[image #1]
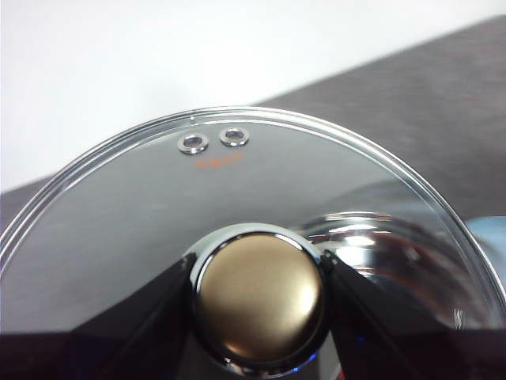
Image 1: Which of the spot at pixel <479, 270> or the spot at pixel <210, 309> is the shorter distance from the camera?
the spot at pixel <210, 309>
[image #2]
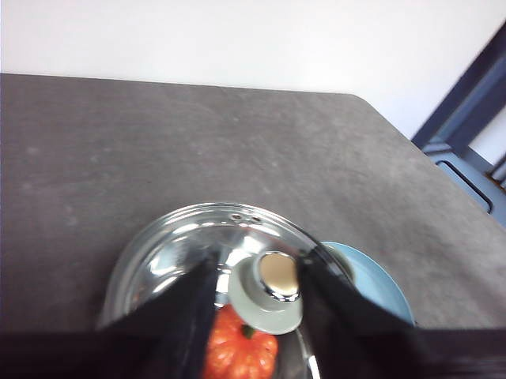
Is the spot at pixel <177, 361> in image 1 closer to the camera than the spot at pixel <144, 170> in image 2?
yep
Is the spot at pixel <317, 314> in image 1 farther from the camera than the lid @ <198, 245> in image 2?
nope
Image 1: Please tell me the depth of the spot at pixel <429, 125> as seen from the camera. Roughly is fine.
0.70 metres
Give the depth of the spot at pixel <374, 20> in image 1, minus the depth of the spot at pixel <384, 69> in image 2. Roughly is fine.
-0.33 metres
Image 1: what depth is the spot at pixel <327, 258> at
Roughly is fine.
0.12 metres
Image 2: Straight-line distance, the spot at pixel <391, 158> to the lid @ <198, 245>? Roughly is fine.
0.72 metres
